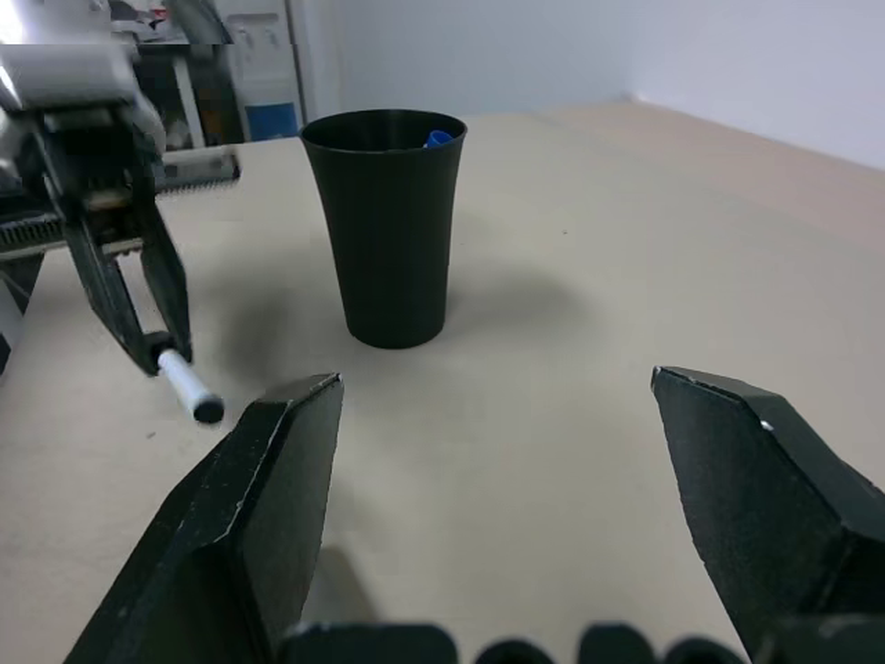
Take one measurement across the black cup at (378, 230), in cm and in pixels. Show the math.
Real size ≈ 12.1 cm
Endpoints: (374, 344), (384, 109)
Size in pixels = √((384 − 374)² + (344 − 109)²) = 235 px
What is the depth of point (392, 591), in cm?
17.8
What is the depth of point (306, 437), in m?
0.081
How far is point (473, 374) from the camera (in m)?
0.275
